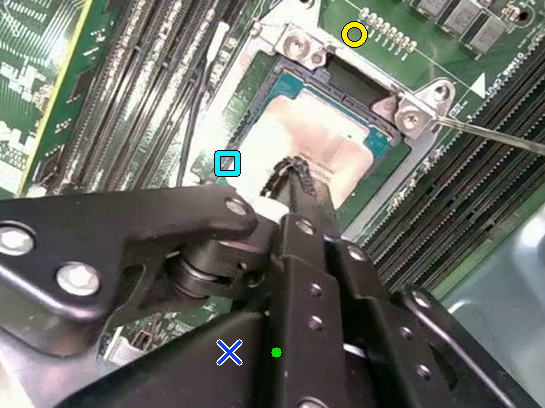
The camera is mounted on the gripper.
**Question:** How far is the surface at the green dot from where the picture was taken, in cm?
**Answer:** 7.3 cm

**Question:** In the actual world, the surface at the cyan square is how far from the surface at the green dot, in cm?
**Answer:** 10.9 cm

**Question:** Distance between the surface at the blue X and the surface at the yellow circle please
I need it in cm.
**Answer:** 11.8 cm

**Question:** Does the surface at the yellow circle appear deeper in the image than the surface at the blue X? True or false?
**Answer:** true

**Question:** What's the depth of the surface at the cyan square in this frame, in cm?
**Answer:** 17.4 cm

